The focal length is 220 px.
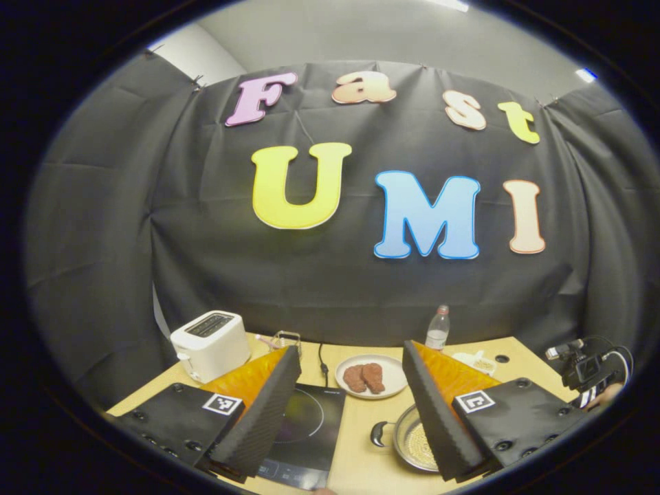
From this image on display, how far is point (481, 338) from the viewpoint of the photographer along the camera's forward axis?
0.64m

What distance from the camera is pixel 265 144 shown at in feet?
2.34

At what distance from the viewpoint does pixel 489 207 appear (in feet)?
1.94

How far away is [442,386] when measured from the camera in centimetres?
7.6

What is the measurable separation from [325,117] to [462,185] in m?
0.56

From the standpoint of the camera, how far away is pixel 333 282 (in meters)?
0.71

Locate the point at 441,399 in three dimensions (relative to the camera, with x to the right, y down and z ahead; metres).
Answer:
(0.048, 0.077, 0.065)

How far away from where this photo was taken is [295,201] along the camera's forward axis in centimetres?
72.2

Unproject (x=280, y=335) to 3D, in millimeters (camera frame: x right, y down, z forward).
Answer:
(-168, 333, 666)

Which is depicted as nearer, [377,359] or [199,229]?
[377,359]

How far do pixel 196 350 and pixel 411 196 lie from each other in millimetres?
789

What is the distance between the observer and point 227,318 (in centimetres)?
58.7

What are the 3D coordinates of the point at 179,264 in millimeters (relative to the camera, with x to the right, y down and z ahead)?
(-649, 79, 778)

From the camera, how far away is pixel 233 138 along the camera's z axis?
2.391 ft

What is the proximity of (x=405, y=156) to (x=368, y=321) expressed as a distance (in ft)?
2.14

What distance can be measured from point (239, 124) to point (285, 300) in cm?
82.6

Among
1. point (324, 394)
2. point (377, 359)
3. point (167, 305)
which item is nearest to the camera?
point (324, 394)

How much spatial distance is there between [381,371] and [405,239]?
0.47 metres

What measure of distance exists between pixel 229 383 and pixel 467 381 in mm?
124

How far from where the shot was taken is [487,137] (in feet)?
1.88

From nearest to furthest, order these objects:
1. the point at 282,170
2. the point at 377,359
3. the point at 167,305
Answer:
the point at 377,359
the point at 282,170
the point at 167,305

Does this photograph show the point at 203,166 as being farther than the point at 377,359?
Yes
